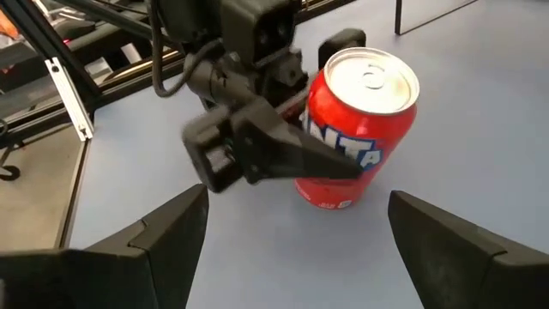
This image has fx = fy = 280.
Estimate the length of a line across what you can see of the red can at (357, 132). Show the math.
True size ≈ 5.8 cm
Edge pixels: (308, 97), (388, 155)
Size in the image = √((388 - 308)² + (155 - 97)²) = 99 px
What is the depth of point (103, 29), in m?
0.712
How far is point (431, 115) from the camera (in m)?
0.292
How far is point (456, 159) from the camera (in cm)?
24.2
